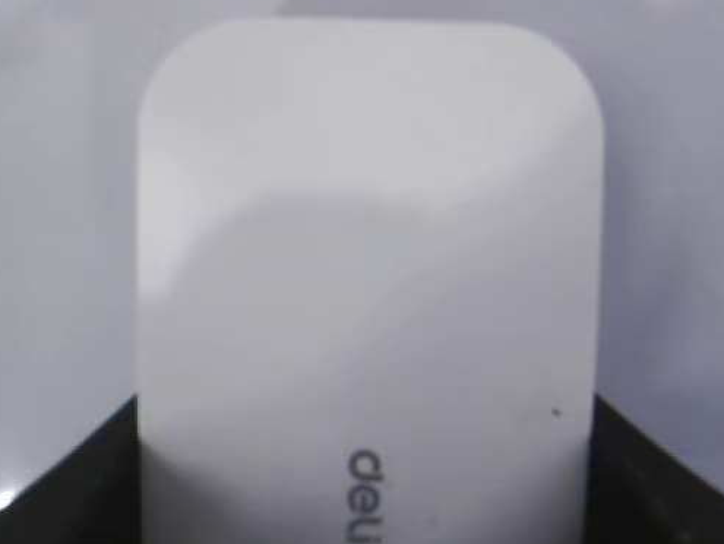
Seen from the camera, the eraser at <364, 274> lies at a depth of 9 cm.
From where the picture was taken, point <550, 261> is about 9 cm away.
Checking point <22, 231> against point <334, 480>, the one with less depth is point <334, 480>.
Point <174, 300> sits 9 cm from the camera.
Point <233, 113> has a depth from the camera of 9 cm.
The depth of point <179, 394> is 10 cm.
